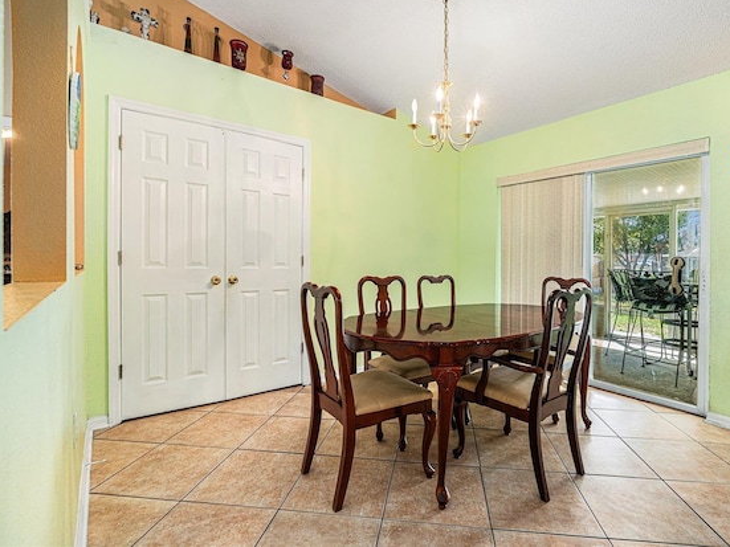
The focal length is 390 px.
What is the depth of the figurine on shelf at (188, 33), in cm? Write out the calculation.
Edges: (187, 16), (188, 53)
Physical size ≈ 27.4 cm
Size in the image = √((188 − 187)² + (53 − 16)²) = 37 px
Depth = focal length × physical size / size in the image = 390 × 27.4 / 37 = 288.8 cm
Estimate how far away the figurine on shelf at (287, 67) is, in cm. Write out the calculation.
Edges: (288, 49), (286, 80)
Physical size ≈ 26.7 cm
Size in the image = √((288 − 286)² + (80 − 49)²) = 31 px
Depth = focal length × physical size / size in the image = 390 × 26.7 / 31 = 335.9 cm
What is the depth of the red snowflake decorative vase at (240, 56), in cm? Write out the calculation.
Edges: (238, 39), (238, 69)
Physical size ≈ 24.0 cm
Size in the image = 69 − 39 = 30 px
Depth = focal length × physical size / size in the image = 390 × 24.0 / 30 = 312.0 cm
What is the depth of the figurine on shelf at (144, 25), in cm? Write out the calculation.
Edges: (134, 10), (148, 39)
Physical size ≈ 22.9 cm
Size in the image = √((148 − 134)² + (39 − 10)²) = 32 px
Depth = focal length × physical size / size in the image = 390 × 22.9 / 32 = 279.1 cm
